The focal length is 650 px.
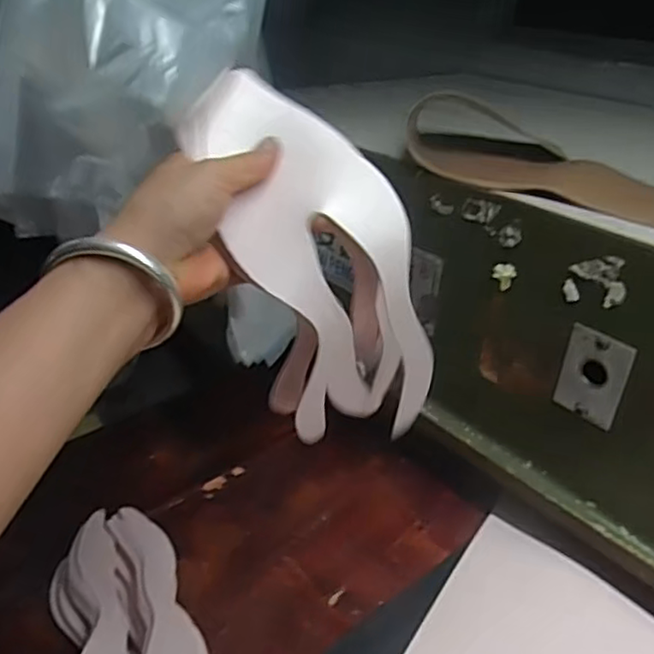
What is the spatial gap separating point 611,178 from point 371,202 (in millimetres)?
389

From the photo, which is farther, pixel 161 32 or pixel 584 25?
pixel 584 25

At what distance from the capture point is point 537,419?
0.666 metres

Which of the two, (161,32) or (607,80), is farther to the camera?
(607,80)

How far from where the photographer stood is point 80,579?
61.9cm

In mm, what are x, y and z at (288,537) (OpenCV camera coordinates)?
(-43, 236, 730)

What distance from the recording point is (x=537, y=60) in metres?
2.016

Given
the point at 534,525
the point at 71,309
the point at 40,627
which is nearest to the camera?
the point at 71,309

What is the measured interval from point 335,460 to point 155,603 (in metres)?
0.296

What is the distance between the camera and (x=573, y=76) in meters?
1.957

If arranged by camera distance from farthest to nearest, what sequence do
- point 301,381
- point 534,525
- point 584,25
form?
point 584,25 > point 534,525 > point 301,381

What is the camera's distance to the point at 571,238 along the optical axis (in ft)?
1.912

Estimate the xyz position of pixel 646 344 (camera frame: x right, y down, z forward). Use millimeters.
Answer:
(275, 15, 558)

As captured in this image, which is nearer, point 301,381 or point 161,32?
point 161,32

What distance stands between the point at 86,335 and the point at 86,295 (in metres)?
0.018

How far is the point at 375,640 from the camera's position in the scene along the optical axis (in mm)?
616

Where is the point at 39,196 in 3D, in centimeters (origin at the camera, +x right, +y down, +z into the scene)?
(-22.7, -10.3, 51.3)

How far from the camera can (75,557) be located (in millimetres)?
644

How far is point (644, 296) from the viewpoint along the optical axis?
1.797 feet

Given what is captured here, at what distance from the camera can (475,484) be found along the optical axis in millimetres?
784

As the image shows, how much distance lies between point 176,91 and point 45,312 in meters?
0.132

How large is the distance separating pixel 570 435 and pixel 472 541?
0.542 ft

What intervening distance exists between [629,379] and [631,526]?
0.148 metres
